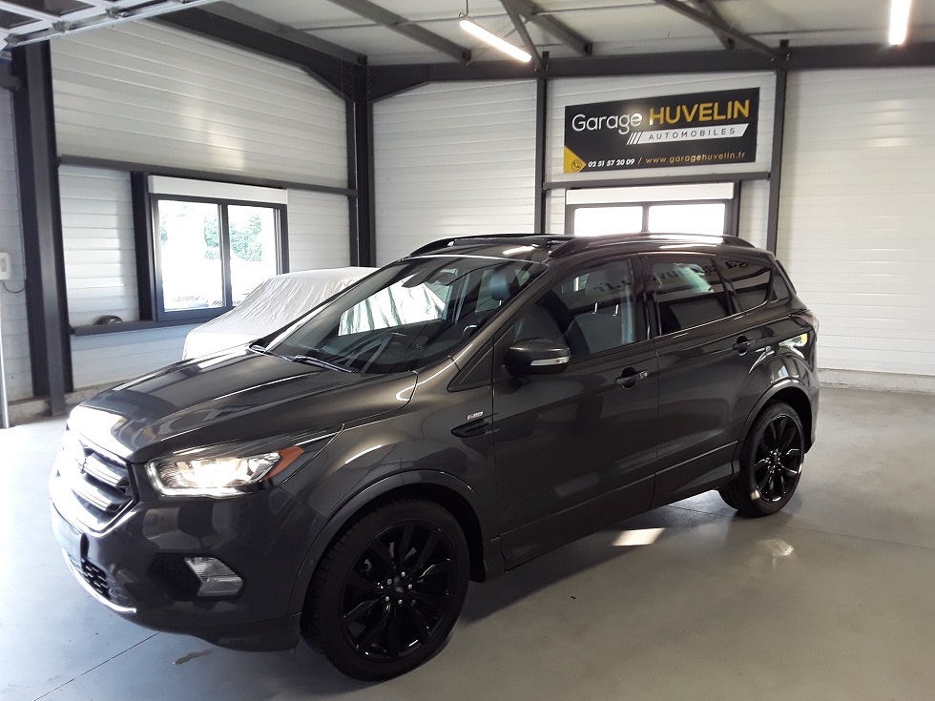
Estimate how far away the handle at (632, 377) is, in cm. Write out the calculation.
Edge pixels: (619, 386), (644, 369)
Actual size ~ 14.1 cm
Size in the image = sqrt((644 - 619)**2 + (386 - 369)**2) = 30 px
Focal length ~ 730 px
Depth = focal length * actual size / size in the image = 730 * 14.1 / 30 = 343.1 cm
